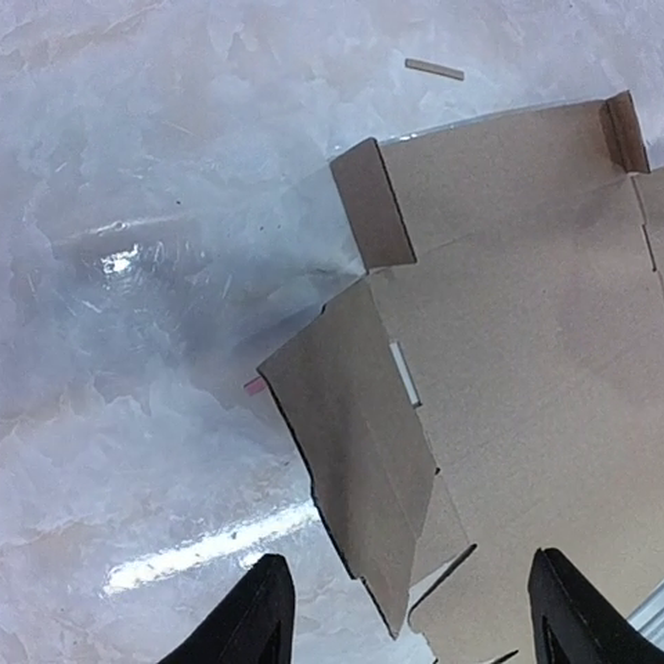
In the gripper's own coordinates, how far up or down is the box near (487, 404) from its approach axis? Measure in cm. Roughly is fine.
The up/down offset of the box near (487, 404) from the tool axis, in the gripper's frame, is 4 centimetres down.
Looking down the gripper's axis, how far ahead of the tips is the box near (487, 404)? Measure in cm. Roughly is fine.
Along the tool axis, the box near (487, 404) sits beyond the tool tip by 13 centimetres.
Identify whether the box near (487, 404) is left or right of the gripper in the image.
In the photo, the box near (487, 404) is found to the right of the gripper.
